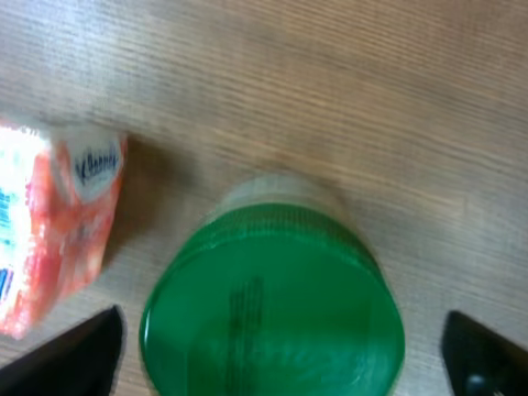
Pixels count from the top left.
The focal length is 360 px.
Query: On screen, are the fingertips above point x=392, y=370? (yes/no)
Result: Yes
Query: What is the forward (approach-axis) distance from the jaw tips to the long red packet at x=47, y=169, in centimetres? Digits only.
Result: 3.1
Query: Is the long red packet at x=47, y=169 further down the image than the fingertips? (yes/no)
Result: No
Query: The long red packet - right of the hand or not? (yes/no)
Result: No
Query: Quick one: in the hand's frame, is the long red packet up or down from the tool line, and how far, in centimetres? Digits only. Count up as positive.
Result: 3.3
